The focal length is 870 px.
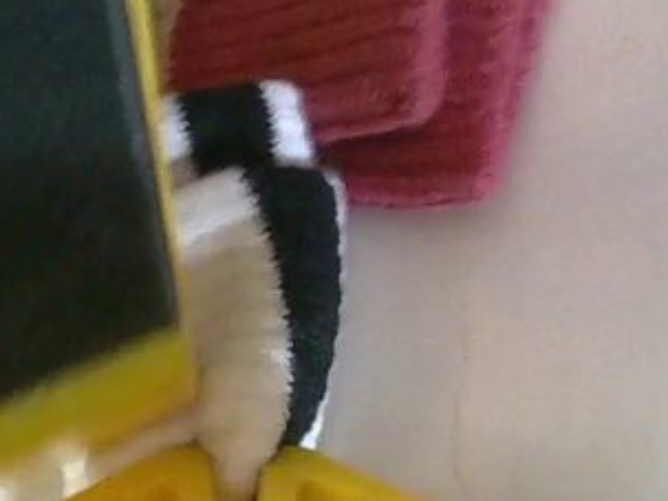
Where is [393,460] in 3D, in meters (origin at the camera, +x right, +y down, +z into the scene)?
(0.006, 0.023, 0.102)

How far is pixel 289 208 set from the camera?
96mm

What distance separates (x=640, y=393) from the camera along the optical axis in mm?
98

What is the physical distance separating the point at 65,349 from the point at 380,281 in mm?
59

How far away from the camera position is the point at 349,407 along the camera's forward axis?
0.343 feet

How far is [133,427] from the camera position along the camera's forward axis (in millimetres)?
85

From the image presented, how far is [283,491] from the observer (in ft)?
0.27

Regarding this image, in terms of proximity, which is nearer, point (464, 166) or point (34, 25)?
point (34, 25)

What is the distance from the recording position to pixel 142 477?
84mm

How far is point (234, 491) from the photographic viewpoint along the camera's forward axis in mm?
83

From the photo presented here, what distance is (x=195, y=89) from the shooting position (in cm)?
10.6

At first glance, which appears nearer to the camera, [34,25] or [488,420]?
[34,25]

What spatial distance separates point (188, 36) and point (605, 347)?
62mm

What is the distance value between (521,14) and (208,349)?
5.4 cm

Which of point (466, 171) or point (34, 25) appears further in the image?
point (466, 171)

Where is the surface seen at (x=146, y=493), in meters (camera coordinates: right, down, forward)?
(-0.018, 0.023, 0.081)

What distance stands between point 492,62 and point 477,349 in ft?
0.11

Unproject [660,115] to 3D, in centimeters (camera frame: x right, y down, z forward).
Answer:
(3.8, -1.6, 10.5)

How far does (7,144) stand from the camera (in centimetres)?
4.3
